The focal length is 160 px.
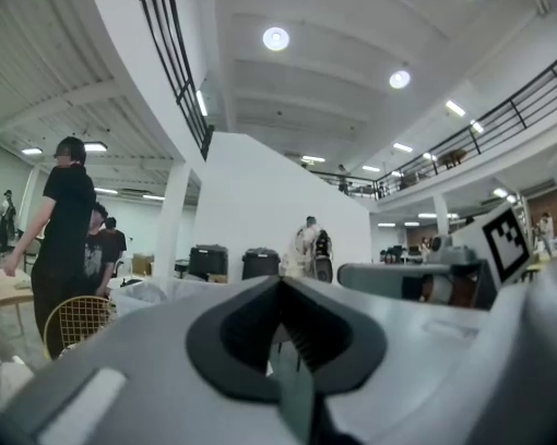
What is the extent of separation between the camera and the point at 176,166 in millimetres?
2308

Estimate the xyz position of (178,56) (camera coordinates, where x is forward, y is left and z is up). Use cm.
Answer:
(136.4, 143.2, 227.9)

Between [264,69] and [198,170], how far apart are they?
4073mm

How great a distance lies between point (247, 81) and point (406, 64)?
203.86 inches

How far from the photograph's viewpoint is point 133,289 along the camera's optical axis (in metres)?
0.595

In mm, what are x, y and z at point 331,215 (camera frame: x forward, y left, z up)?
(3711, -1225, 148)

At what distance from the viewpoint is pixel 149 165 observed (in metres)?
2.631

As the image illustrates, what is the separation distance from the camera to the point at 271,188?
3517mm

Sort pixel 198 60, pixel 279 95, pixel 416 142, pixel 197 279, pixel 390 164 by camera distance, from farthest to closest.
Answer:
pixel 390 164 > pixel 416 142 > pixel 279 95 > pixel 198 60 > pixel 197 279

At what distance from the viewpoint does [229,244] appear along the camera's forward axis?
318.7cm

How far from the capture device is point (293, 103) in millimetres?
5146

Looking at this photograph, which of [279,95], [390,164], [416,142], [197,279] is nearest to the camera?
[197,279]

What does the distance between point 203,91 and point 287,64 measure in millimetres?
3203

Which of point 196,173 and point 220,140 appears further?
point 220,140

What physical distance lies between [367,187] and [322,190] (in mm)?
3430

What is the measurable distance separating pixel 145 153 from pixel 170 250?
198.3 centimetres

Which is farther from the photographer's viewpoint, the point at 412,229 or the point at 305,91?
the point at 412,229

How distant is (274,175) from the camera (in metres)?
3.578

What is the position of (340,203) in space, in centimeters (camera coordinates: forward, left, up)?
(380.3, -148.9, 43.7)

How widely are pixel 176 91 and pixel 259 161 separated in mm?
2209

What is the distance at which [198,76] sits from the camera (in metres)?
2.429

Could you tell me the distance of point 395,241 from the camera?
336.68 inches

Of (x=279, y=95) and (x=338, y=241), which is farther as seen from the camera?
(x=279, y=95)
